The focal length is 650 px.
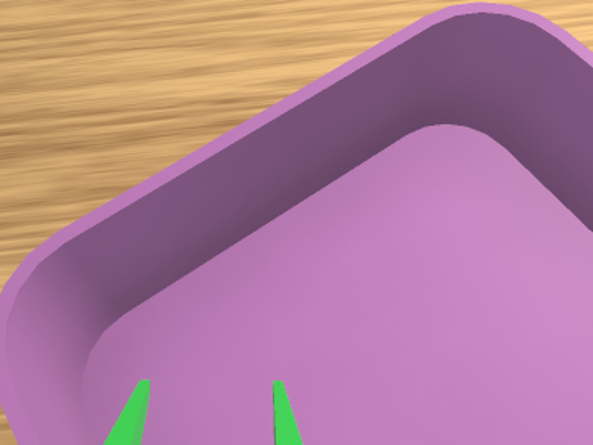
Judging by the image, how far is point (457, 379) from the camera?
23.7 centimetres

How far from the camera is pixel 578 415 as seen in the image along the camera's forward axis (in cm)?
23.2

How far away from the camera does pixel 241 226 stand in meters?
0.252

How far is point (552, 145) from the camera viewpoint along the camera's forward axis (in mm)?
250

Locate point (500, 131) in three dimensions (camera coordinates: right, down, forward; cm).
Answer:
(8.4, -3.8, 27.2)

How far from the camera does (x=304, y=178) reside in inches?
9.95

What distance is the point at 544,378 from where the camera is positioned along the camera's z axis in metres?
0.237

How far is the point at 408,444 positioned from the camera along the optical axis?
0.229 metres

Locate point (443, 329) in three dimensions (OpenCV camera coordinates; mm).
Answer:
(53, 38, 245)

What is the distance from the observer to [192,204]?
21.6 cm

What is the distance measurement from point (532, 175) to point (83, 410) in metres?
0.195

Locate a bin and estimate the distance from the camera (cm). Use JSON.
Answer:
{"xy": [414, 310], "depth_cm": 24.8}
